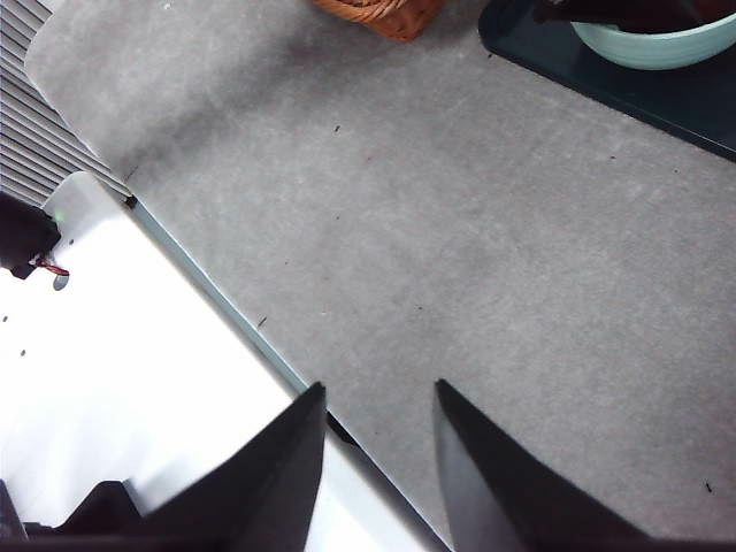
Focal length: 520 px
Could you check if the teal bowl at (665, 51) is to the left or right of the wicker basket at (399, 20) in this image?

Right.

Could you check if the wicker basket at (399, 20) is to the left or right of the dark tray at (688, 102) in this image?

Left.

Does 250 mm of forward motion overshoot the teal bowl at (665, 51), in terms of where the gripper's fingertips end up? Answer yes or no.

Yes.

